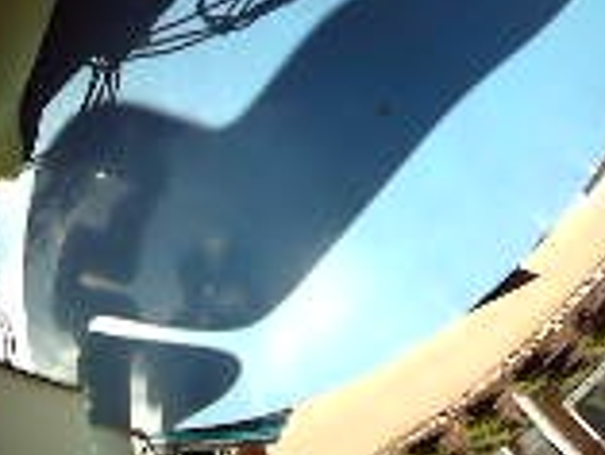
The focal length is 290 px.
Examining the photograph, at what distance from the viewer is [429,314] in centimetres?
27.2

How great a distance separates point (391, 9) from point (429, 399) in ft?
12.830

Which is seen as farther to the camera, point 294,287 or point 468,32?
point 294,287

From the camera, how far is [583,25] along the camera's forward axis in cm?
11.2

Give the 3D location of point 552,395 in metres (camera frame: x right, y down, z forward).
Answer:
(4.345, 3.553, 3.843)

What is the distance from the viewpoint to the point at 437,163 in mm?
163

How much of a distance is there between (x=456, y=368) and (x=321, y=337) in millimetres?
3240

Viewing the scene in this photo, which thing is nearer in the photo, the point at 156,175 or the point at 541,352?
the point at 156,175

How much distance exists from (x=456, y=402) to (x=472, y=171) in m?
4.973

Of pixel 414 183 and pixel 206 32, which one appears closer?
pixel 206 32

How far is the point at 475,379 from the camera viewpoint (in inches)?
129.39

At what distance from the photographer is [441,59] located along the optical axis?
0.402ft

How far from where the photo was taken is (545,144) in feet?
0.575

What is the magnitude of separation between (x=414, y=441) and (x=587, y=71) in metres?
4.723

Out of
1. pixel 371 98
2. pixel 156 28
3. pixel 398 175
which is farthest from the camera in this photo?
pixel 398 175

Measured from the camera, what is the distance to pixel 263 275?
18.5cm

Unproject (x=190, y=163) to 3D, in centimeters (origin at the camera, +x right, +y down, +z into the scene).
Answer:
(-5.3, -2.7, 13.5)

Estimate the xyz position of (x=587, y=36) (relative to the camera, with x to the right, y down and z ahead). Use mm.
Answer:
(211, -145, 118)

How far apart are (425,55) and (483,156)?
89 millimetres

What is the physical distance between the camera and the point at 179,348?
211 millimetres

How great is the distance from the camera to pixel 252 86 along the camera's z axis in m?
0.119

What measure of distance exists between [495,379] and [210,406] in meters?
5.015

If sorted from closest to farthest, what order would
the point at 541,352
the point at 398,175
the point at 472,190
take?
the point at 398,175 → the point at 472,190 → the point at 541,352
